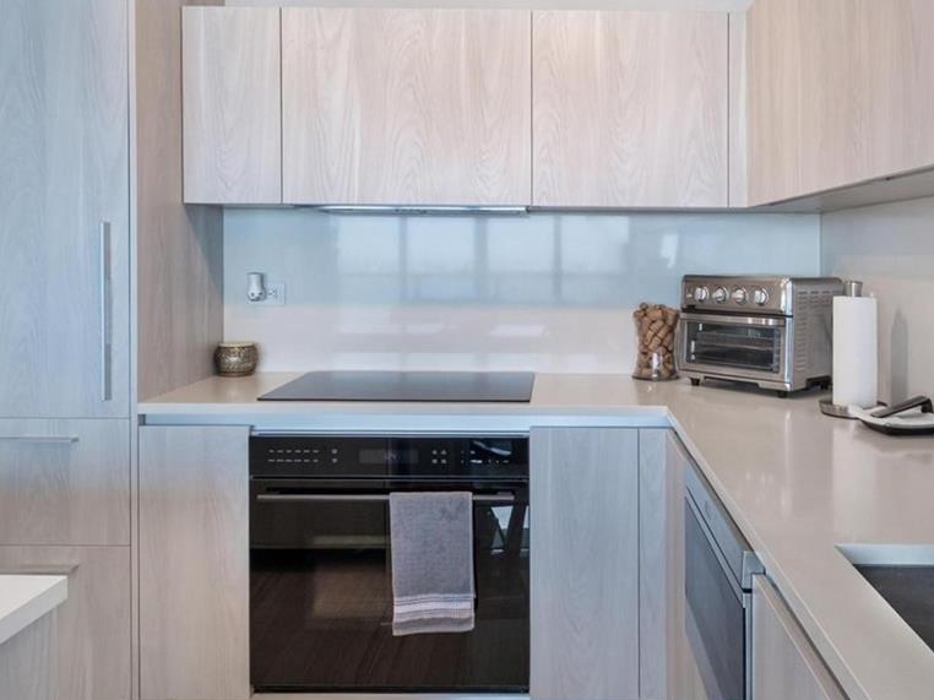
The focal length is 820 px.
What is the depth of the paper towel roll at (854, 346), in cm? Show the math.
Opposite edges: (855, 295), (854, 412)
Real size ≈ 30.6 cm
Size in the image = √((855 - 854)² + (412 - 295)²) = 117 px
Depth = focal length × real size / size in the image = 820 × 30.6 / 117 = 214.5 cm
